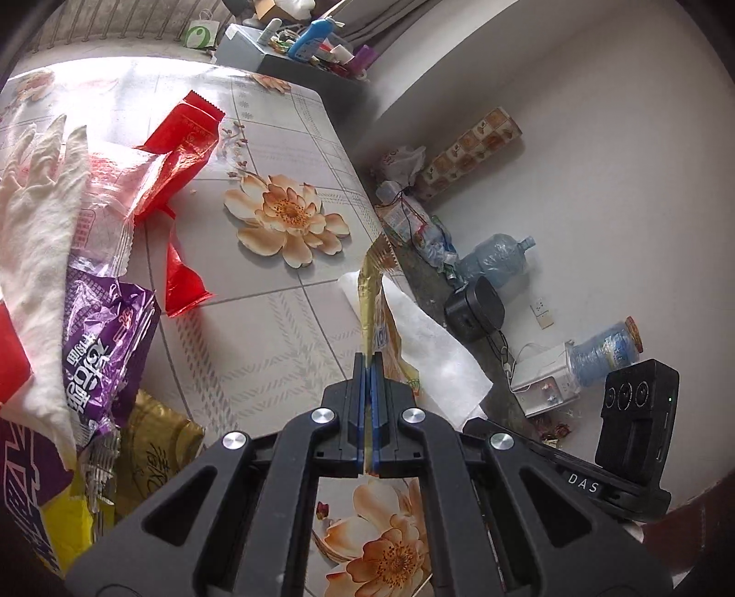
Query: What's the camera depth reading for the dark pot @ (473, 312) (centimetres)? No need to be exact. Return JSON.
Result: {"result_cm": 112}
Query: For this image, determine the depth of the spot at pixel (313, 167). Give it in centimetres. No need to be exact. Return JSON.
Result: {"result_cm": 27}
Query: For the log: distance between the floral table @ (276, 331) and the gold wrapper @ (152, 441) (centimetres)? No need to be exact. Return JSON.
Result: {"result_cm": 10}
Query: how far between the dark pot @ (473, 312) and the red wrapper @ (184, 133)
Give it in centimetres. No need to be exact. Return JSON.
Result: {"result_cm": 114}
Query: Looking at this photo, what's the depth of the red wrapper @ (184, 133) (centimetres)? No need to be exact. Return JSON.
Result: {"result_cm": 14}
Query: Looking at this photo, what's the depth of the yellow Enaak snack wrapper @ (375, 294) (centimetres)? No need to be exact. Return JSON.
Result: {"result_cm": 13}
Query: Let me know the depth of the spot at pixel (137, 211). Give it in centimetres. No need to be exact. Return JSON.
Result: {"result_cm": 11}
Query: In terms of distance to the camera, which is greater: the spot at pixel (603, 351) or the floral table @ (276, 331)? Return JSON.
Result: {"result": "spot at pixel (603, 351)"}
